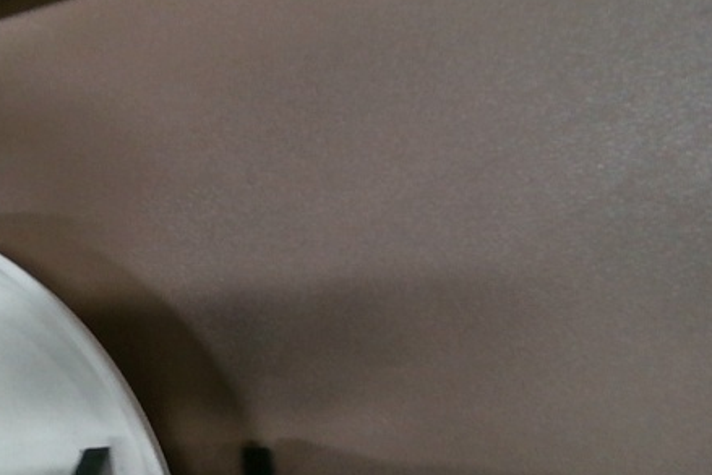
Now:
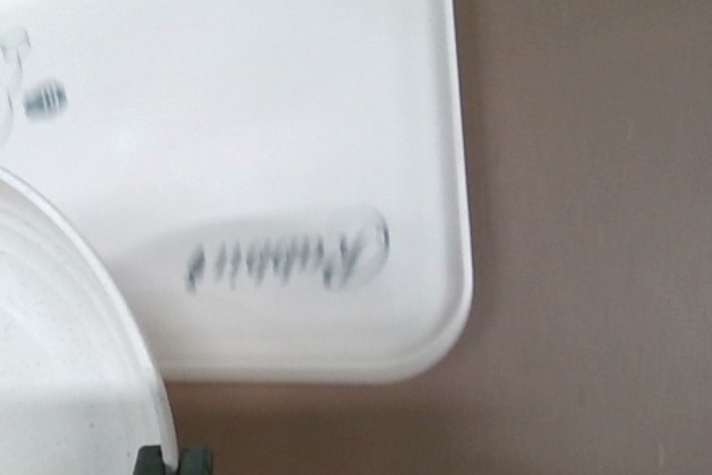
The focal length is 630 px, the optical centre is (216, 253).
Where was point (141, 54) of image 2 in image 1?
out of view
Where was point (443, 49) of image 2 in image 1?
out of view
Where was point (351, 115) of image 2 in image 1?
out of view
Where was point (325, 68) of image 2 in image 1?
out of view
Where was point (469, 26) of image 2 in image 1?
out of view
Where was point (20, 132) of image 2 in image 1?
out of view
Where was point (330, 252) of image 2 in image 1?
out of view
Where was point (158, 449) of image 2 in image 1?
on the gripper
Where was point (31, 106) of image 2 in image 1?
out of view
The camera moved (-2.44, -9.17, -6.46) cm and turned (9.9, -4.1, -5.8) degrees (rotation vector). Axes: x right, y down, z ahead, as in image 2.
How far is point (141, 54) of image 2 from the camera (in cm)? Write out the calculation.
In image 1: out of view, so can't triangulate
Depth by eye ≈ 29.5 cm
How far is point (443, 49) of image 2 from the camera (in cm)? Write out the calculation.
In image 1: out of view, so can't triangulate
Depth by eye ≈ 23.5 cm
